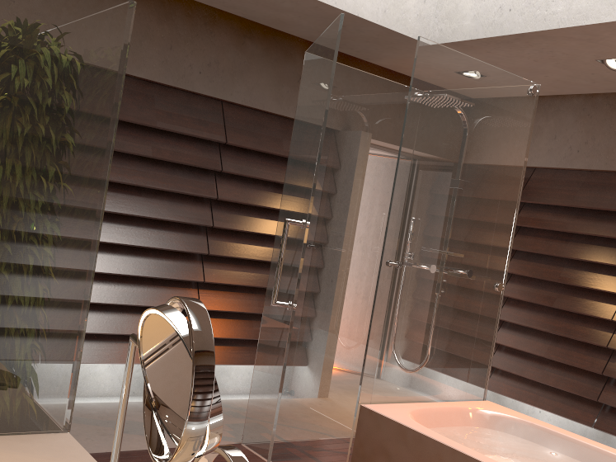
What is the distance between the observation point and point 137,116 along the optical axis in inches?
181

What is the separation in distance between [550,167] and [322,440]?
282cm

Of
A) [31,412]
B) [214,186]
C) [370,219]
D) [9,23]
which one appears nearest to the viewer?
[9,23]

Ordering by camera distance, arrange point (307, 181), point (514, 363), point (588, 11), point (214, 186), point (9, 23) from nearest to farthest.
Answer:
point (9, 23), point (307, 181), point (588, 11), point (214, 186), point (514, 363)

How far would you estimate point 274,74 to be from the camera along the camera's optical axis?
17.0ft

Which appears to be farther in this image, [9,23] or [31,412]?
[31,412]

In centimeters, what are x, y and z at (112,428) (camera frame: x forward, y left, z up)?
(400, 106, -108)

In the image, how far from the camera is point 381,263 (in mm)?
3337

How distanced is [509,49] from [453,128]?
1159 millimetres

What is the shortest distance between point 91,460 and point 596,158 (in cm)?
448

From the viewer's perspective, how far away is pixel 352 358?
4463mm

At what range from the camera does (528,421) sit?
3534 mm

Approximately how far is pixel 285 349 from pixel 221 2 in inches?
91.4

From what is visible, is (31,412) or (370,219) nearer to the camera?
(31,412)

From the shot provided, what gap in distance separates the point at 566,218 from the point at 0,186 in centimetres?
445

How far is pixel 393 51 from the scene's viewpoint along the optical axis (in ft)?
16.1

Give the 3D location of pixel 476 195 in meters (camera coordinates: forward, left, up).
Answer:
(3.65, -0.85, 0.18)

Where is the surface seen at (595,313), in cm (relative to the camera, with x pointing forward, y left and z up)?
(506, -203, -58)

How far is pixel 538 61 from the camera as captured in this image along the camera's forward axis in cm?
453

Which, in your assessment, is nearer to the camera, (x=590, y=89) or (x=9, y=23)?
(x=9, y=23)

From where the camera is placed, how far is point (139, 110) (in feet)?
15.2

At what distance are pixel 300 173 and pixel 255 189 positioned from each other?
166 cm

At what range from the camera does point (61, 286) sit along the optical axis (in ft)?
6.53
